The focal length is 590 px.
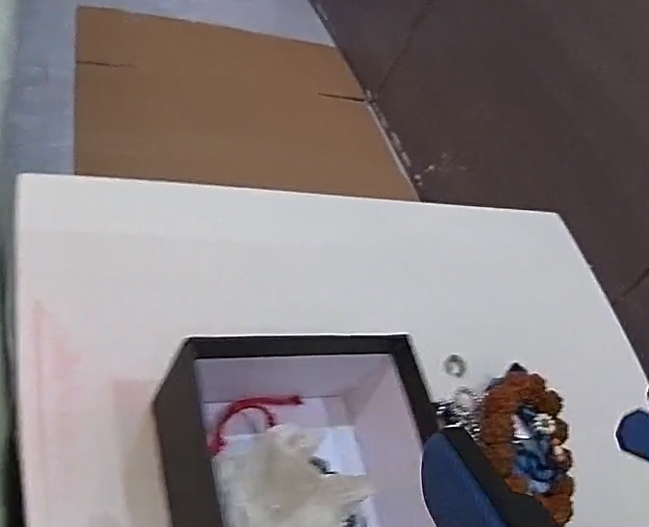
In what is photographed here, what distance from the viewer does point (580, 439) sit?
354mm

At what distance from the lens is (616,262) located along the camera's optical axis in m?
0.813

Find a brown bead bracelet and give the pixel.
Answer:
(501,408)

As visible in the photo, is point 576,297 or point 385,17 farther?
point 385,17

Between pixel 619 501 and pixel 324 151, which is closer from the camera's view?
pixel 619 501

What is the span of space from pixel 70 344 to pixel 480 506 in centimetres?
21.1

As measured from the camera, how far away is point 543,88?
0.935 metres

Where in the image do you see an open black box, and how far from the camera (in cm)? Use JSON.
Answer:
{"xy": [197, 524], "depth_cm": 19.3}

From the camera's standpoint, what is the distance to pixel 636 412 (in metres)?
0.218

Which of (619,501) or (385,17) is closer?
(619,501)

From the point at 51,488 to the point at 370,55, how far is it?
1.335 meters

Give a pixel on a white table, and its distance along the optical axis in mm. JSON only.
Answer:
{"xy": [294, 254], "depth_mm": 343}

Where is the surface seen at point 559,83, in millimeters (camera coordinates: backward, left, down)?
(-901, -402, -291)

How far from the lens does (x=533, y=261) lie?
1.470ft

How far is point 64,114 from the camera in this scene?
957mm

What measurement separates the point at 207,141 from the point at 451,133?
0.476 meters

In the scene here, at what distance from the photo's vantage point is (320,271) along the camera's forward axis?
1.126 feet

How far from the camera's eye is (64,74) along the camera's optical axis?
3.363 feet

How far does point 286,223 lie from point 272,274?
0.137 feet

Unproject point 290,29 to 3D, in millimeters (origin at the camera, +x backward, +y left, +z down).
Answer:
(-1494, 73, -621)
